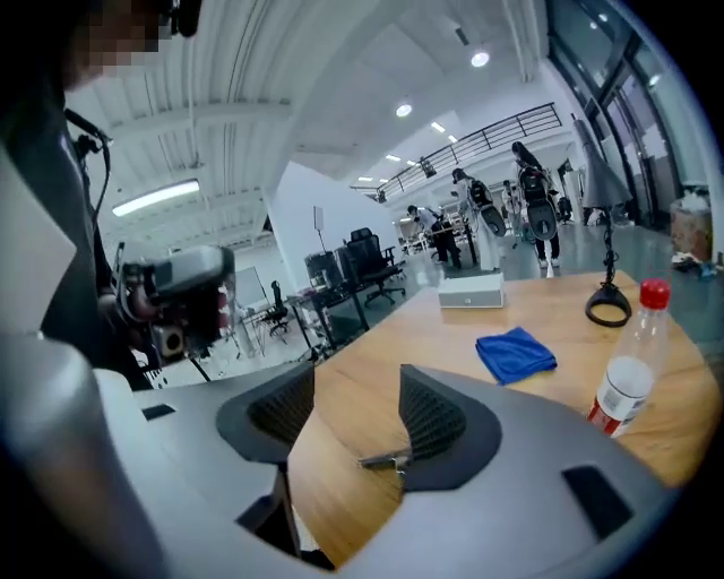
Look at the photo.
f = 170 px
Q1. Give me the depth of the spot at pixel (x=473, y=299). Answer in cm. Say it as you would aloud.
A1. fifty-six centimetres

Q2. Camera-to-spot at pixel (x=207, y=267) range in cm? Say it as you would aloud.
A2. eleven centimetres

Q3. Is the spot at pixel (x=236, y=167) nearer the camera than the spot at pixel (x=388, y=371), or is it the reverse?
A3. the spot at pixel (x=388, y=371)

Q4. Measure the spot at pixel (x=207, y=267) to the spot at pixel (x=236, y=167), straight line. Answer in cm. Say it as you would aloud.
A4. two hundred ninety-eight centimetres

